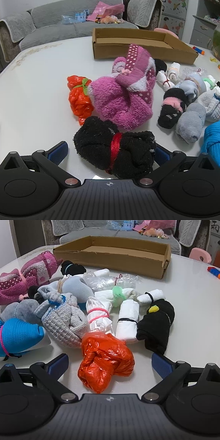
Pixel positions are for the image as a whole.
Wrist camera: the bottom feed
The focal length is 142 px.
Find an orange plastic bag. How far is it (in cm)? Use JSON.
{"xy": [105, 360], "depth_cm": 12.1}
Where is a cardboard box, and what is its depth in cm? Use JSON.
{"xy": [116, 254], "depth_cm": 27.9}
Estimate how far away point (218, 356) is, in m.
0.140
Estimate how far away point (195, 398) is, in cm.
4.8
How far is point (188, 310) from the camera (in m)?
0.207
